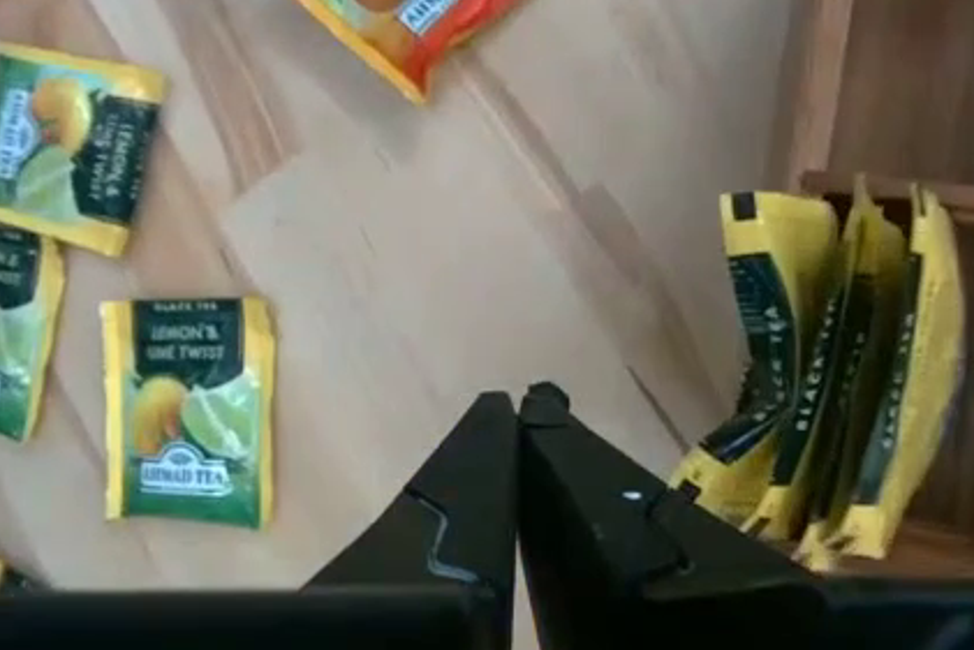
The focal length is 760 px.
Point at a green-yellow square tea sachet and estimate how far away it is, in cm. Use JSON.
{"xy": [188, 348], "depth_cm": 25.4}
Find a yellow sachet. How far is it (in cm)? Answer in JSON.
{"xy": [778, 227], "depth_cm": 13.7}
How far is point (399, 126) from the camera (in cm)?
23.4
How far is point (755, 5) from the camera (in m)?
0.20
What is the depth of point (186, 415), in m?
0.25
